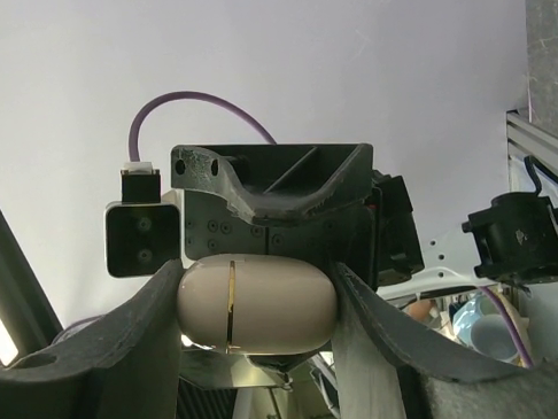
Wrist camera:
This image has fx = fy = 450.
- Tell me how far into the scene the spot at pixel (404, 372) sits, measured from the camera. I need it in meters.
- ~0.068m
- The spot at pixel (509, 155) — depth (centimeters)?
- ~74.3cm
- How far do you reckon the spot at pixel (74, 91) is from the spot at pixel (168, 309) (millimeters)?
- ~744mm
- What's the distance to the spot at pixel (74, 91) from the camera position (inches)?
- ~29.2in
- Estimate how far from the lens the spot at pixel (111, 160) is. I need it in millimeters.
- ~790mm
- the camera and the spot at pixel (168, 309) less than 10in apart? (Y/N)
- Y
